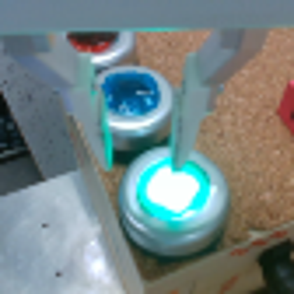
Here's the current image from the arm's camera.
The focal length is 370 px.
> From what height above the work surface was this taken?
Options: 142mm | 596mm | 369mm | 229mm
229mm
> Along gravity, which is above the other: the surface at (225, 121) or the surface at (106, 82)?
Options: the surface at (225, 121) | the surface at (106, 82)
the surface at (106, 82)
